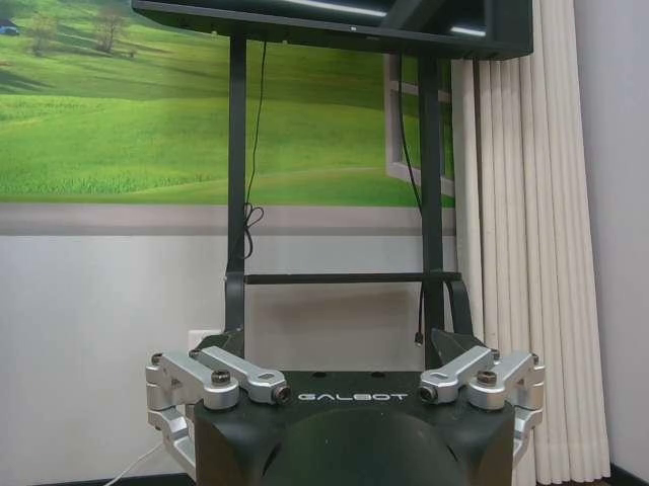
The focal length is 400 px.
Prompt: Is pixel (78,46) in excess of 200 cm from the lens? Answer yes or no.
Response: No

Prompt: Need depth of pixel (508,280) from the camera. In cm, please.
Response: 104.7 cm, roughly.

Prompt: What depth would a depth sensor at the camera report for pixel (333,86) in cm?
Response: Roughly 115.2 cm from the viewpoint.

